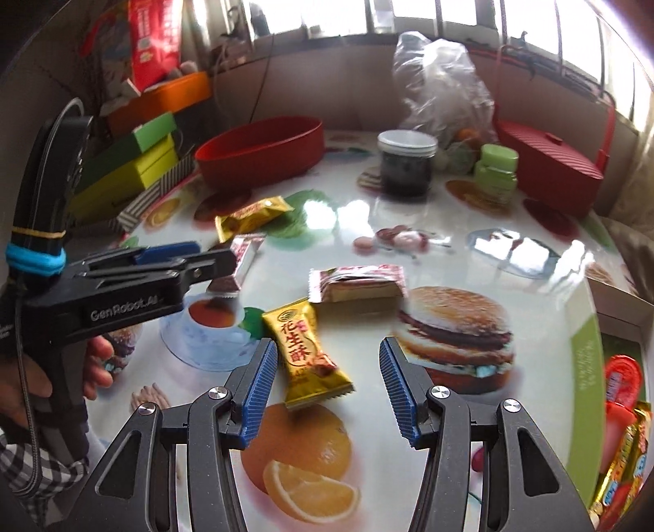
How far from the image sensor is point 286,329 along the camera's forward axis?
154 mm

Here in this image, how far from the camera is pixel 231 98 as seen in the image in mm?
477

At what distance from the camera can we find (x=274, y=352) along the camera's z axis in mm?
116

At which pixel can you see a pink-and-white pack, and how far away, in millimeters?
(358,282), 173 millimeters

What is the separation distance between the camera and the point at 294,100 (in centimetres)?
46.7

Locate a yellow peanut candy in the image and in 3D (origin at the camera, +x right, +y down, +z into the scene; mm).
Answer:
[307,348], at (-11, 40, 141)

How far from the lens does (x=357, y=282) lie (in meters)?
0.173

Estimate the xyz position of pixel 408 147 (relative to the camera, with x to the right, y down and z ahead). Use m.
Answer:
(0.090, -0.142, 0.236)

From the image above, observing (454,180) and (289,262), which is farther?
(454,180)

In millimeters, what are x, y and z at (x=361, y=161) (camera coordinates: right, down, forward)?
(53, -175, 346)

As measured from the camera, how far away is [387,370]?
4.03 inches

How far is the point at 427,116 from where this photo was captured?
0.908 feet

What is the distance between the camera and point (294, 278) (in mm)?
206

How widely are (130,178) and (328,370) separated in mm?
462

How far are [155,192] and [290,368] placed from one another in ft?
1.432

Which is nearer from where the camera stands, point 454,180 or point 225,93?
point 454,180

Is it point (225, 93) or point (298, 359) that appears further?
point (225, 93)

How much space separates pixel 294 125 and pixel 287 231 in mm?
294

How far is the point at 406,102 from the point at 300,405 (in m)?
0.410
